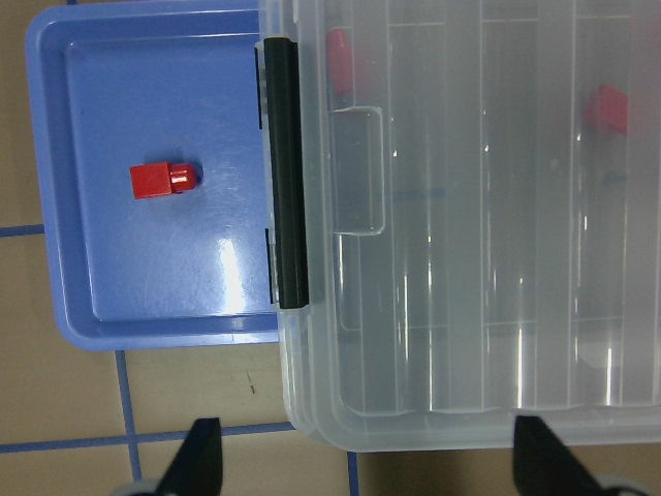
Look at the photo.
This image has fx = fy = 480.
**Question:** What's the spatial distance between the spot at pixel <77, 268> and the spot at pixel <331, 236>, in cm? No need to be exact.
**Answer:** 30 centimetres

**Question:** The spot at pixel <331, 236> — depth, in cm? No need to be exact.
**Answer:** 33 centimetres

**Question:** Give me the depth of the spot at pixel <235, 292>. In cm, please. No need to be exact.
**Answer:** 50 centimetres

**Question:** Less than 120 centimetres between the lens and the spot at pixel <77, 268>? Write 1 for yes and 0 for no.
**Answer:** 1

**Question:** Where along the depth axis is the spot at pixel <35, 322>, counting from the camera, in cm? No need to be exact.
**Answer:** 50 centimetres

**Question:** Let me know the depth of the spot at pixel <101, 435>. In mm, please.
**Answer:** 519 millimetres

